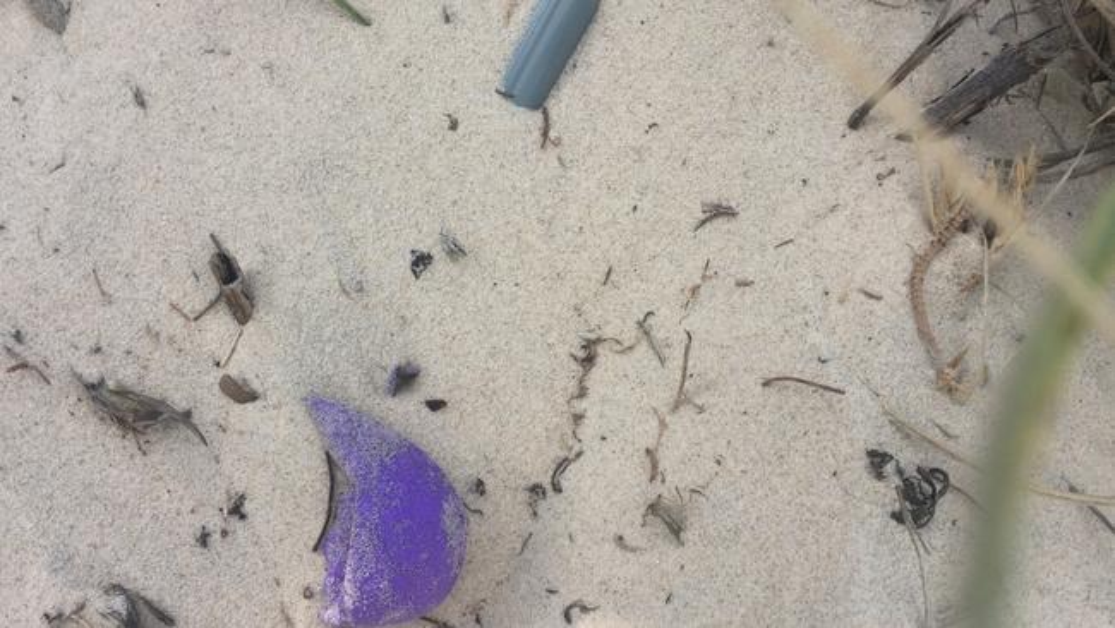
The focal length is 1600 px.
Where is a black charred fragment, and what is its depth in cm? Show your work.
Pixel: (230, 283)
Edges: (211, 234), (246, 323)
Apparent size = √((246 − 211)² + (323 − 234)²) = 96 px
Real size ≈ 1.4 cm
Distance from the camera = focal length × real size ÷ apparent size = 1600 × 1.4 ÷ 96 = 23.3 cm
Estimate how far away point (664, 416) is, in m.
0.232
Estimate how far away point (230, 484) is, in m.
0.233
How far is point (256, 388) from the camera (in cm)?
23.4
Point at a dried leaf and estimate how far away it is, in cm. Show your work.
Pixel: (138, 409)
Edges: (78, 380), (208, 441)
Apparent size = √((208 − 78)² + (441 − 380)²) = 144 px
Real size ≈ 2.1 cm
Distance from the camera = focal length × real size ÷ apparent size = 1600 × 2.1 ÷ 144 = 23.3 cm
